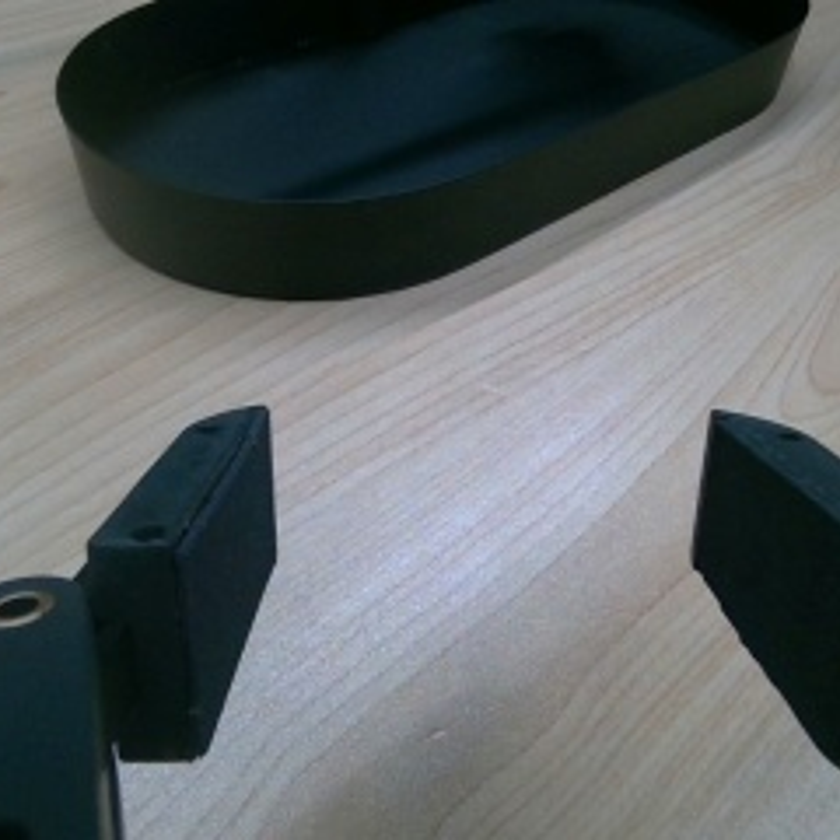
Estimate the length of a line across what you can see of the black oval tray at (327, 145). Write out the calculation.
True span ~ 19.8 cm
Edges: (75, 148), (691, 148)
Apparent span = 691 - 75 = 616 px
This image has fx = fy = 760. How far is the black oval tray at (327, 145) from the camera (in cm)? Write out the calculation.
Distance from the camera = focal length * true span / apparent span = 760 * 19.8 / 616 = 24.4 cm
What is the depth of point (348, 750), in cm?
12.8
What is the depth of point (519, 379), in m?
0.189
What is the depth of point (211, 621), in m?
0.077
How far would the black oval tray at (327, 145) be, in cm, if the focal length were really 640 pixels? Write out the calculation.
Distance from the camera = focal length * true span / apparent span = 640 * 19.8 / 616 = 20.6 cm
